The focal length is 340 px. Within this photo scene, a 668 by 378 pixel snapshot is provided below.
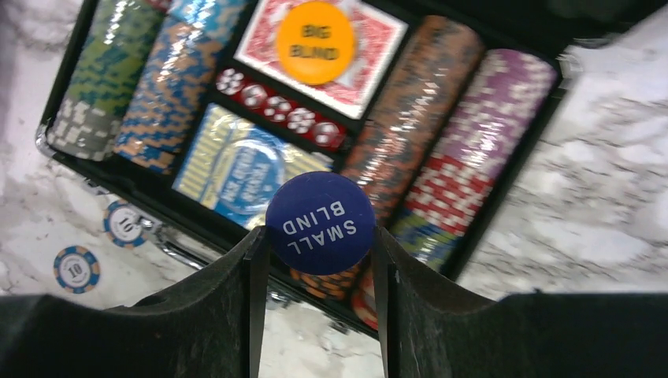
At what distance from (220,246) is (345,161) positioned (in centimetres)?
9.8

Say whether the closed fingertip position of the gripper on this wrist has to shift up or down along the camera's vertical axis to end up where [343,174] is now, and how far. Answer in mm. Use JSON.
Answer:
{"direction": "up", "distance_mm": 29}

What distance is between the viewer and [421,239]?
19.9 cm

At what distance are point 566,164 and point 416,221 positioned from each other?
0.391 ft

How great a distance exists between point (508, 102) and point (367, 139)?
0.261ft

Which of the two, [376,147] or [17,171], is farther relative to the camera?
[17,171]

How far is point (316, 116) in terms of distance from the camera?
21.9 centimetres

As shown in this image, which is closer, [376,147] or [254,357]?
[254,357]

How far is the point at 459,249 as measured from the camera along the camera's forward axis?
0.700 feet

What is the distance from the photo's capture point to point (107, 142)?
229mm

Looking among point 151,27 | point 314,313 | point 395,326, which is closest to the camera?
point 395,326

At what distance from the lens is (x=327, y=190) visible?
0.142 m

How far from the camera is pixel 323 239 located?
0.149m

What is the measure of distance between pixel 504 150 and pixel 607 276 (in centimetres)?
13.1

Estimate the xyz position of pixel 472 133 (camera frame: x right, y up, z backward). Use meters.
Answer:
(0.076, 0.032, -0.191)

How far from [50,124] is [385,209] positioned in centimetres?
23.7

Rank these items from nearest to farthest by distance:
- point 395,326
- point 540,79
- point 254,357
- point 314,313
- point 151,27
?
point 395,326, point 254,357, point 540,79, point 151,27, point 314,313

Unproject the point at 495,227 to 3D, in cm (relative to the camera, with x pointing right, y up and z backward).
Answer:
(11.2, -2.5, -23.9)

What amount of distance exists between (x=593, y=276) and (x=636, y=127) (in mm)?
104

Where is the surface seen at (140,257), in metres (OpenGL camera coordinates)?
(-0.158, -0.054, -0.274)

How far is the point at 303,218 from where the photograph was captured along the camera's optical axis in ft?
0.479

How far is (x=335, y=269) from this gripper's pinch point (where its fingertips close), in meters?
0.018

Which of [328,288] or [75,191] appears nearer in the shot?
[328,288]

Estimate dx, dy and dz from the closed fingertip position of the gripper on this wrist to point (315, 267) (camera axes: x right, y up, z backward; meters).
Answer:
(-0.004, -0.015, -0.005)

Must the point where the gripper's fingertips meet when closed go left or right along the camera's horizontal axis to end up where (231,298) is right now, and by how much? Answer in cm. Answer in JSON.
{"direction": "left", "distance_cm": 2.1}

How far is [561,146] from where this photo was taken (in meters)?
0.229

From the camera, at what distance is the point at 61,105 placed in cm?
22.1
